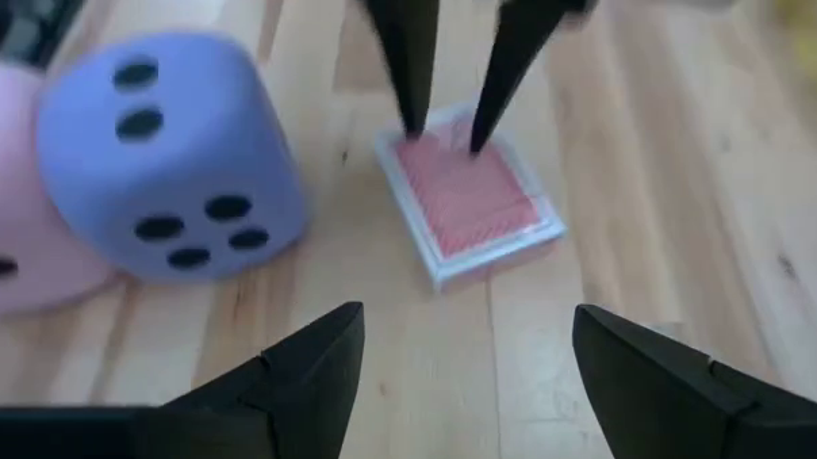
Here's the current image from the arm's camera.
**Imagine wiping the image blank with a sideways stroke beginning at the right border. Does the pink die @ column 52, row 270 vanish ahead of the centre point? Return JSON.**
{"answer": "no"}

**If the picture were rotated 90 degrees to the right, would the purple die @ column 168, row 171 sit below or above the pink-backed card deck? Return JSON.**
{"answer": "above"}

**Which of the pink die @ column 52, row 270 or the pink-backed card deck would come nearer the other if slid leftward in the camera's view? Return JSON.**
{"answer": "the pink-backed card deck"}

